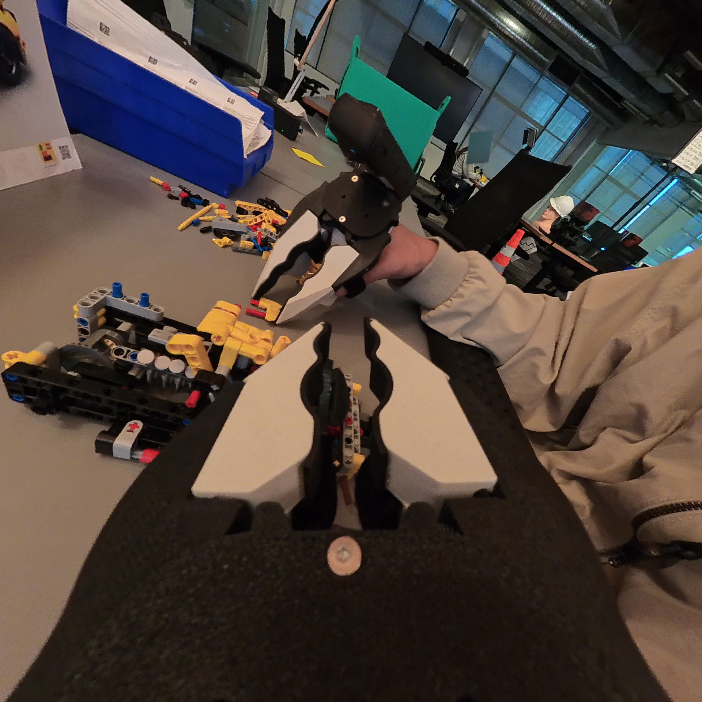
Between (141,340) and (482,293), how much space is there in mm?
355

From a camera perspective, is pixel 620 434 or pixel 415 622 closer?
pixel 415 622

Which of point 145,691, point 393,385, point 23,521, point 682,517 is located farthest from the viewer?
point 682,517

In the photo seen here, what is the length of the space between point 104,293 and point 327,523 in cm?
20.3

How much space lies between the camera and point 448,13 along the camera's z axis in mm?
4699

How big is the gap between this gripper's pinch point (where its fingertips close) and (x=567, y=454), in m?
0.34

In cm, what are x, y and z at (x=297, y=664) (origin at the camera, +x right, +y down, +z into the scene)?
(-0.7, 4.2, 3.9)

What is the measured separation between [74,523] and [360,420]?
172mm

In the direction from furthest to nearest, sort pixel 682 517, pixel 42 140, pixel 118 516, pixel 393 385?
pixel 42 140
pixel 682 517
pixel 393 385
pixel 118 516

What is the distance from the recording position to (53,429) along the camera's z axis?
0.507 ft

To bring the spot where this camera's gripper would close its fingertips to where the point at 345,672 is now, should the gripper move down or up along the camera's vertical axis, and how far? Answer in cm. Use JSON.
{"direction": "down", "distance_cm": 5.7}

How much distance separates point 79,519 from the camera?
13.6cm

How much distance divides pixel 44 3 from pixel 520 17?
6394 millimetres

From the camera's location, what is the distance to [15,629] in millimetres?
109

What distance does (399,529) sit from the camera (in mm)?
57

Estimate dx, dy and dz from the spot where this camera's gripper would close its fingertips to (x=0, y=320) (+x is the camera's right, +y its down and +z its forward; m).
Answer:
(-0.214, -0.004, 0.027)

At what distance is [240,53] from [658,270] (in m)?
7.09

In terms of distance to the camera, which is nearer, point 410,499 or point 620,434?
point 410,499

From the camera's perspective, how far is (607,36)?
3.56 m

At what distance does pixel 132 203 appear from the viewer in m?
0.32

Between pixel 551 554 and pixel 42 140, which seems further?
pixel 42 140

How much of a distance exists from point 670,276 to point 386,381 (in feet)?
1.26

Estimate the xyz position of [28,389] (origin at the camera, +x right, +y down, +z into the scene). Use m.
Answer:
(-0.164, 0.020, 0.150)

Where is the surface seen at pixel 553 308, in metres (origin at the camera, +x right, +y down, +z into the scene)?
(0.273, -0.057, 0.397)

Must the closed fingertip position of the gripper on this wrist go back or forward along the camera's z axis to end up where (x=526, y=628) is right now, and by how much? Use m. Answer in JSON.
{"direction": "back", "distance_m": 0.111}

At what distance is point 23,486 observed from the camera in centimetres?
13.5

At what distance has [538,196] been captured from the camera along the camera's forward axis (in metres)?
1.02
